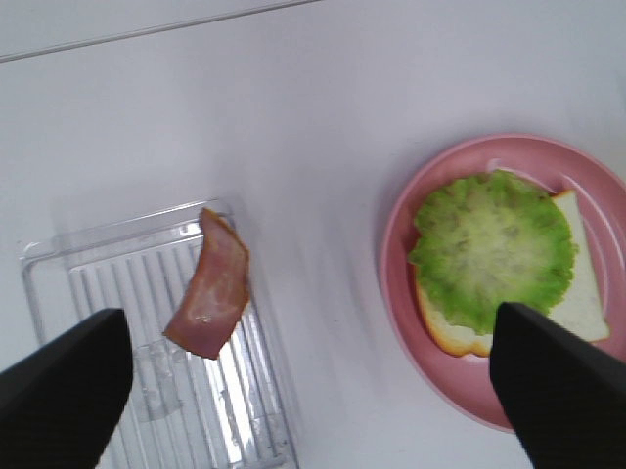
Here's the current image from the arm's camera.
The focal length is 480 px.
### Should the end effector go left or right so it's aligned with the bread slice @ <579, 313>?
right

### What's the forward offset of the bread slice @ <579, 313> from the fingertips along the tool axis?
20 cm

